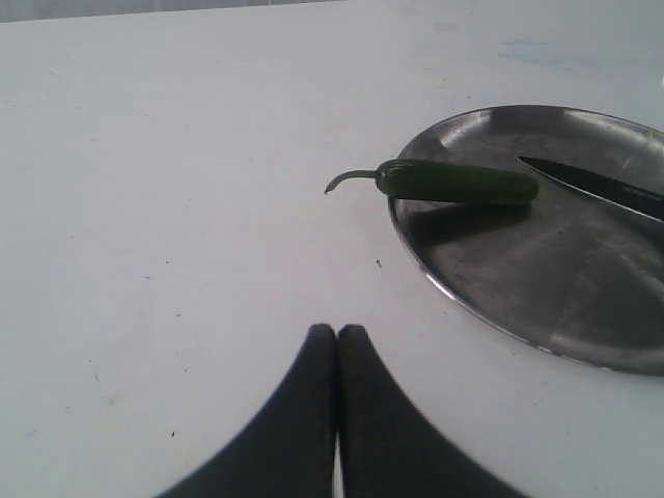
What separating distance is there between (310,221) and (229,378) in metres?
0.12

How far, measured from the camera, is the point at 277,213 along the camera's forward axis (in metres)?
0.34

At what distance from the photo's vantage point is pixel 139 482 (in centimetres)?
20.6

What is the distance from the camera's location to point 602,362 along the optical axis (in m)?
0.25

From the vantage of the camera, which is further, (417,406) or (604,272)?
(604,272)

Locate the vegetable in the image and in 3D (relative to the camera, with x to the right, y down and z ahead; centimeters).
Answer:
[457,184], at (8.0, -2.6, 32.3)

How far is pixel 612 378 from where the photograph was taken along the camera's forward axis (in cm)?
24.4

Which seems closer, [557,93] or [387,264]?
[387,264]

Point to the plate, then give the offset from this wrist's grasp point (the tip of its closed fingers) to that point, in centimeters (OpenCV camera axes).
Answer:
[540, 281], offset (11.8, 0.0, 17.3)

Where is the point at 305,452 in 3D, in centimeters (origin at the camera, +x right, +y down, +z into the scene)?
(-0.3, 3.0, 6.8)

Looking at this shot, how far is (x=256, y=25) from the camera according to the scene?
24.97 inches

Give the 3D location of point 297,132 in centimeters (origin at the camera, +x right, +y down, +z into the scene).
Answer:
(-2.8, -7.8, 42.6)

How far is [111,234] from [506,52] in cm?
45.5

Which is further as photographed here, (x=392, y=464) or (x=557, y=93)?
(x=557, y=93)

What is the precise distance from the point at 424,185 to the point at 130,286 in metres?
0.18

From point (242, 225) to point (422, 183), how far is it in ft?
0.39

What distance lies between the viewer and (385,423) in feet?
0.25

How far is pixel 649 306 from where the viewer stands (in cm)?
27.8

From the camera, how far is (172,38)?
594mm
